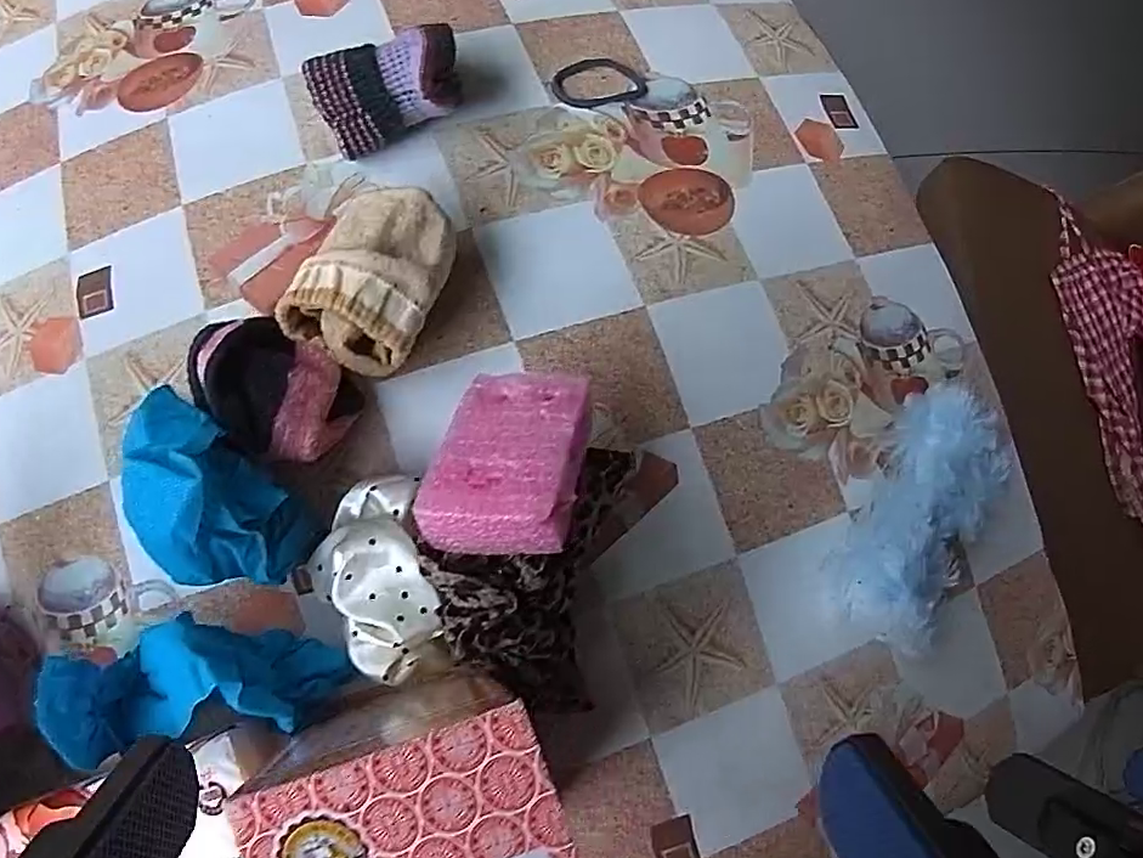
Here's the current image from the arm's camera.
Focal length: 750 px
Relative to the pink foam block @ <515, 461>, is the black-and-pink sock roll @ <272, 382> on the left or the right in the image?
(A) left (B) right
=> A
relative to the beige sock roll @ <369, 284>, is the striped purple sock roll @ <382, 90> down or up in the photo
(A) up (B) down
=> A
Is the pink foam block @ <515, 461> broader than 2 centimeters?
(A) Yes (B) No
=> A
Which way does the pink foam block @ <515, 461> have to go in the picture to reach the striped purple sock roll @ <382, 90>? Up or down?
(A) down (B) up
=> B
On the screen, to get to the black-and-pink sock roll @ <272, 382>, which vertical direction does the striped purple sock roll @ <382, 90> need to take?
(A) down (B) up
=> A
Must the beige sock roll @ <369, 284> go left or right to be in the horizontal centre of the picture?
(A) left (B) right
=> B
